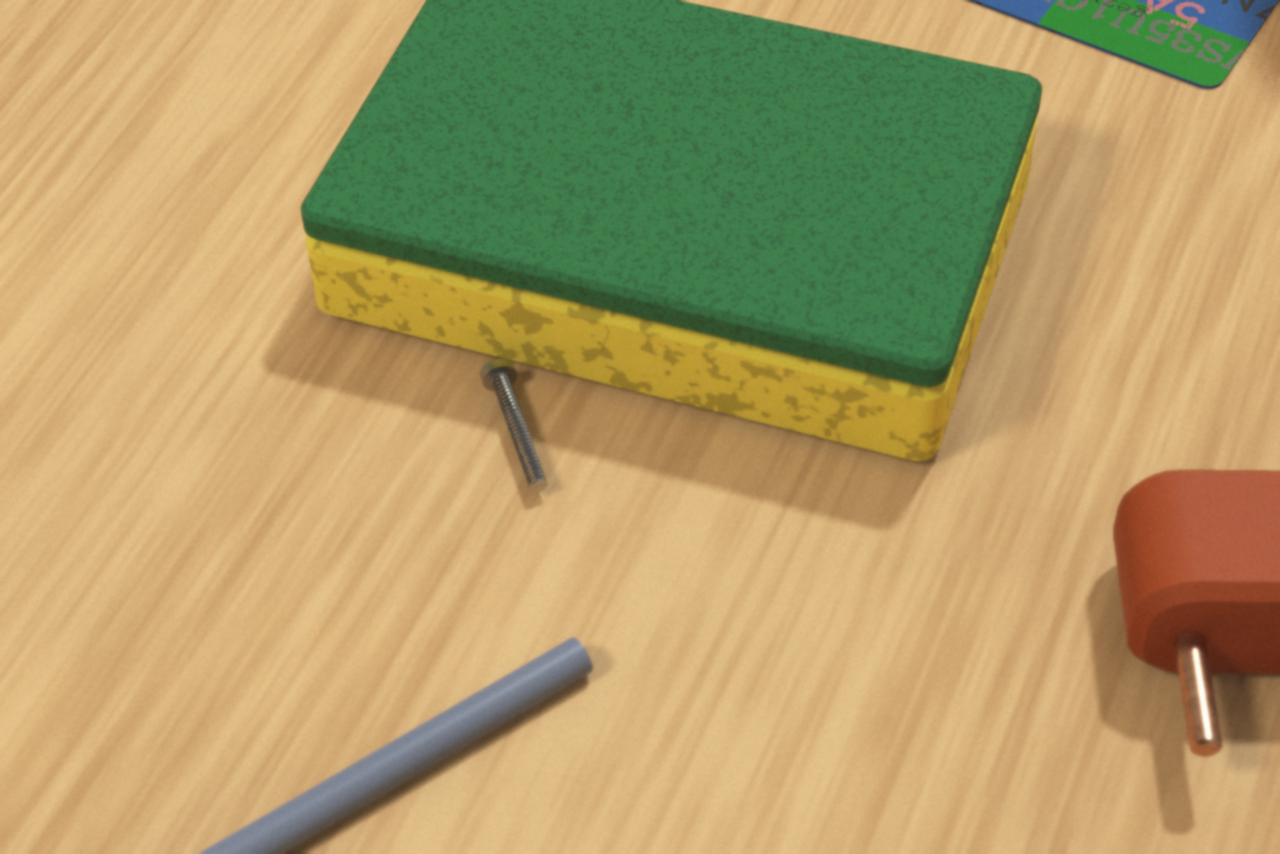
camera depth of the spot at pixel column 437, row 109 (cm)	38.1
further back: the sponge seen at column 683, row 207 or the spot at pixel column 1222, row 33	spot at pixel column 1222, row 33
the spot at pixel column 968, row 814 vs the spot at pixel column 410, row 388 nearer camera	spot at pixel column 968, row 814
